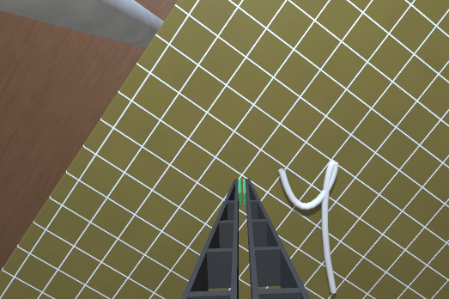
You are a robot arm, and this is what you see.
Q: Is the surface at 166,248 on the left or right of the gripper as seen in the photo?
A: left
Q: Within 0.014 m, is the end effector aimed at the surface at 245,110? True or false?
A: false
Q: If the end effector travels 0.04 m straight along where it's pointed, does it stop short of the surface at 166,248? True or false?
A: true
Q: How far up or down in the gripper frame must the TCP shift to be aligned with the surface at 166,248 (meters)? A rough figure will do. Leave out the unit. Use signs: + is down.
A: 0.10
